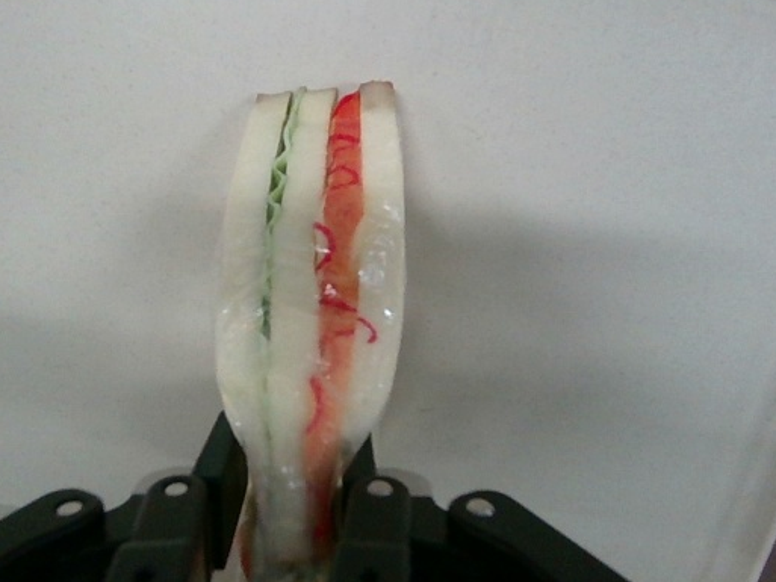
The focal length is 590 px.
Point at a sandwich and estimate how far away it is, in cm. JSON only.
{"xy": [313, 322], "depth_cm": 13.6}
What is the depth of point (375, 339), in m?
0.14
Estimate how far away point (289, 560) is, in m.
0.13
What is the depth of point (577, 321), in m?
0.21
